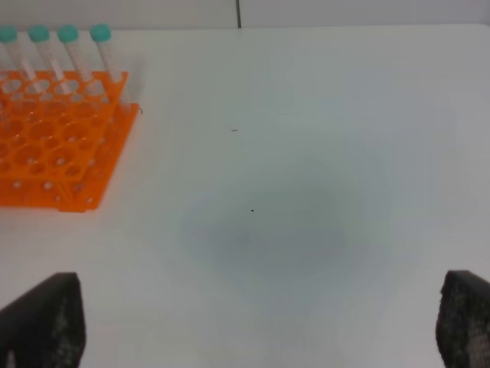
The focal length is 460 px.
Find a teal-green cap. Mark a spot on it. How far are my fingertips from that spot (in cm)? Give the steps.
Where the fingertips would meet: pixel (261, 305), depth ≈ 12.0 cm
Teal-green cap: pixel (101, 31), depth ≈ 47.1 cm
Ahead = object depth - fingertip depth = 47.1 - 12.0 = 35.1 cm
Right of the fingertips ≈ -14.8 cm
Down from the fingertips ≈ -18.8 cm
Distance = √(ahead² + right² + down²) = √(35.1² + (-14.8)² + (-18.8)²) = 42.5 cm
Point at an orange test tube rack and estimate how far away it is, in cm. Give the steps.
Pixel: (62, 141)
Edge pixels: (69, 71), (69, 211)
Span in pixels = 211 - 71 = 140 px
True span ≈ 15.1 cm
Depth = focal length × true span / span in pixels = 460 × 15.1 / 140 = 49.6 cm
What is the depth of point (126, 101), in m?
0.552
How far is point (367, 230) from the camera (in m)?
0.452
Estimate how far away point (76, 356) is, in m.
0.114
